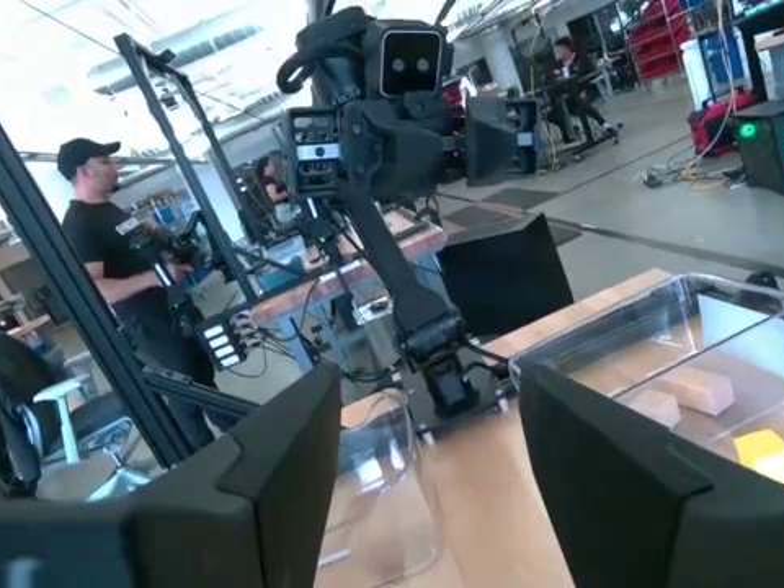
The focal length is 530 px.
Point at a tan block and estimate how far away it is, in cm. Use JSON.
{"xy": [704, 392], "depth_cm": 50.7}
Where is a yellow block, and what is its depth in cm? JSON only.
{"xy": [766, 454], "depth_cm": 41.5}
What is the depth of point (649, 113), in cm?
592.9
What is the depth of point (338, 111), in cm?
37.8
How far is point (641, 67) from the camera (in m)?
5.52
